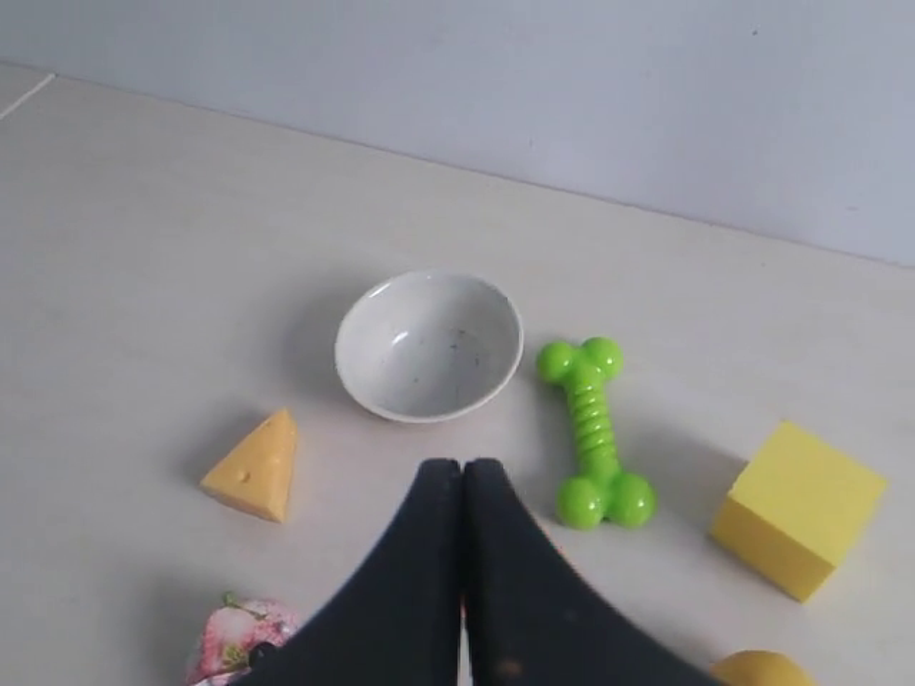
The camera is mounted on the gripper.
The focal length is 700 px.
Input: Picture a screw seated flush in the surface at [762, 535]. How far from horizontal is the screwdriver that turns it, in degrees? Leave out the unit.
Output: 3
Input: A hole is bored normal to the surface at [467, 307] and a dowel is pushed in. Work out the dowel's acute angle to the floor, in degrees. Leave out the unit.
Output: 24
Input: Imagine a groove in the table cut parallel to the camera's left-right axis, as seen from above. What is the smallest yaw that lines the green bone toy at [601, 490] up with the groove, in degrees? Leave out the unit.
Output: 88
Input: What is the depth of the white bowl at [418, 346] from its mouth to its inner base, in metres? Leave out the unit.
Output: 0.046
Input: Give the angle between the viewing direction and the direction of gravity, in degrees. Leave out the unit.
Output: 36
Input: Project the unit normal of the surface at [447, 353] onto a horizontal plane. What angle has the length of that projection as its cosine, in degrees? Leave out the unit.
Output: 82
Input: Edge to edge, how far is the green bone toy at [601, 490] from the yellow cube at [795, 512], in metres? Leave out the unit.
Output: 0.032
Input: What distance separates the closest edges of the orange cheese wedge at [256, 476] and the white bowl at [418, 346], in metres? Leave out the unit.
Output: 0.041
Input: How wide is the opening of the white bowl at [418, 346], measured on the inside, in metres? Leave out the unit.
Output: 0.115
